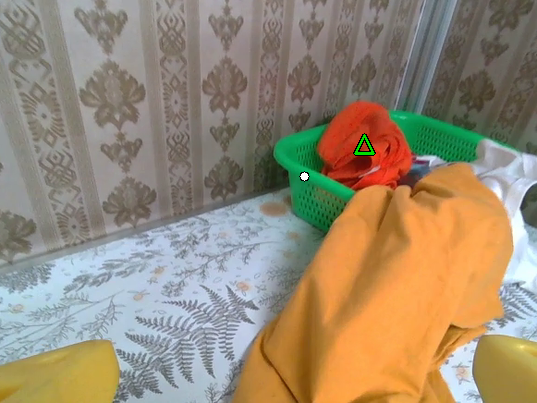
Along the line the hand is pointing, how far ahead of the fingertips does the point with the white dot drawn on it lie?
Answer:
34.7 centimeters
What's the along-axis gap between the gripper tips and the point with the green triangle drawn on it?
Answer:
42.4 centimeters
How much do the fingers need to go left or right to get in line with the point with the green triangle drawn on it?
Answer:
right 10.0 centimeters
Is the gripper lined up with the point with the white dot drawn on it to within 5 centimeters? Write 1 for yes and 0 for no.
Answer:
0
